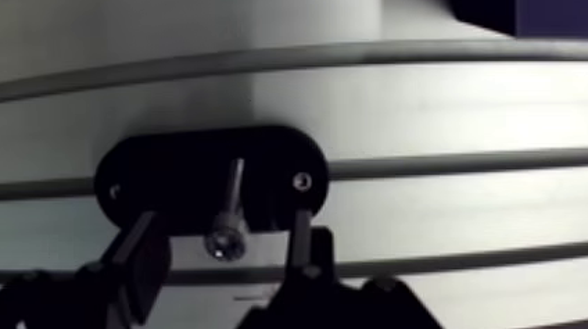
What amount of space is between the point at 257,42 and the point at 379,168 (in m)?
0.077

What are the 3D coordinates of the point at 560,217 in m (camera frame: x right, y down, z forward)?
(0.128, 0.025, 0.232)

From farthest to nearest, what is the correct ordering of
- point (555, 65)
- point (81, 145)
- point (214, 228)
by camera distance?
point (81, 145)
point (555, 65)
point (214, 228)

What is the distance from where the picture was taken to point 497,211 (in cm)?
23.3

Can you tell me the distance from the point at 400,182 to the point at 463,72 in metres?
0.055

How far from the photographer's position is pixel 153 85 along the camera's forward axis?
221 millimetres

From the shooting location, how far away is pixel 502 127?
0.722ft

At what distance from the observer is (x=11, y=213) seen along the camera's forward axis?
245mm

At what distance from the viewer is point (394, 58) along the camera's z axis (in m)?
0.220

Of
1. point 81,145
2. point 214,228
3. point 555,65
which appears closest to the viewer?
point 214,228

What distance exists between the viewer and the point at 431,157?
0.762ft

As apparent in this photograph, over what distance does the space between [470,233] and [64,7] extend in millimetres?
211

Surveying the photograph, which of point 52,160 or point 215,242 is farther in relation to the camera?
point 52,160

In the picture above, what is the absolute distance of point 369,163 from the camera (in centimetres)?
23.4

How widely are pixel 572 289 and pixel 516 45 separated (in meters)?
0.132

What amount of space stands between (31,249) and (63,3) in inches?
4.95

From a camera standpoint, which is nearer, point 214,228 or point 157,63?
point 214,228

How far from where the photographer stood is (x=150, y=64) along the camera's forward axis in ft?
0.736

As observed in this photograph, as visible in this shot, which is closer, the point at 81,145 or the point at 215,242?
the point at 215,242

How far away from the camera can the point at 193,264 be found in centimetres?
24.8

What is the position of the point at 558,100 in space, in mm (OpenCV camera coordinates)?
(117, -29, 215)

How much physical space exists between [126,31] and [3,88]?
75 mm

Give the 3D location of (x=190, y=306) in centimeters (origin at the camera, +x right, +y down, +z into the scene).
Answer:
(-5.2, 7.0, 25.7)
